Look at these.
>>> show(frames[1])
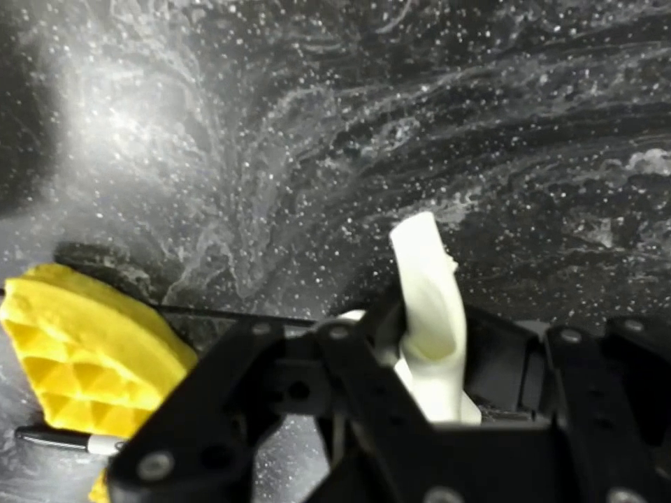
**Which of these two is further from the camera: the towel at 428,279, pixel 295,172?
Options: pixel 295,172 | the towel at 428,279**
pixel 295,172

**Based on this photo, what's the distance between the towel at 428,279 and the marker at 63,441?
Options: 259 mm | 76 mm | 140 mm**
259 mm

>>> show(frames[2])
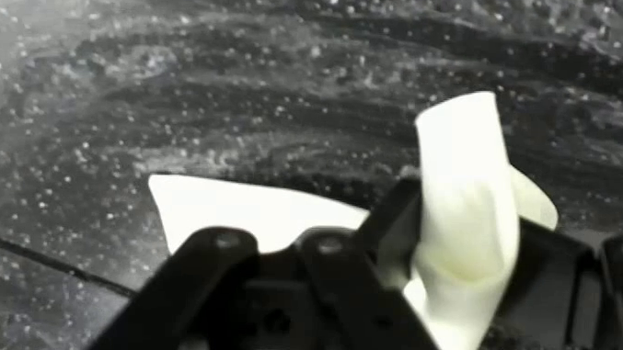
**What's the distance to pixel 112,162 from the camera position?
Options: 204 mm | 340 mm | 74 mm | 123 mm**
204 mm

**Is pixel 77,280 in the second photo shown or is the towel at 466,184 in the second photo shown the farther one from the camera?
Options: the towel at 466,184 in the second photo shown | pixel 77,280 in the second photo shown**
pixel 77,280 in the second photo shown

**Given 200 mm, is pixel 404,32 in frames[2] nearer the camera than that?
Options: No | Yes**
Yes

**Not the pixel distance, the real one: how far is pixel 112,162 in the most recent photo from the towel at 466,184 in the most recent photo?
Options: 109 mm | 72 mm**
109 mm

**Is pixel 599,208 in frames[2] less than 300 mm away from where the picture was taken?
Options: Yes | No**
Yes

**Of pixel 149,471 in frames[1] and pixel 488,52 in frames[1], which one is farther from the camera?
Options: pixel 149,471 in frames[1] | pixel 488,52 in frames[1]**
pixel 488,52 in frames[1]

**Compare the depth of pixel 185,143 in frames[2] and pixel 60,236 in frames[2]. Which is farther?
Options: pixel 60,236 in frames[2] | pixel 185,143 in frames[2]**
pixel 60,236 in frames[2]

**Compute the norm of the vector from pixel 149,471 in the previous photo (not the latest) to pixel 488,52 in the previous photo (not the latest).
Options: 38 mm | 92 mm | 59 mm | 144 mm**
144 mm

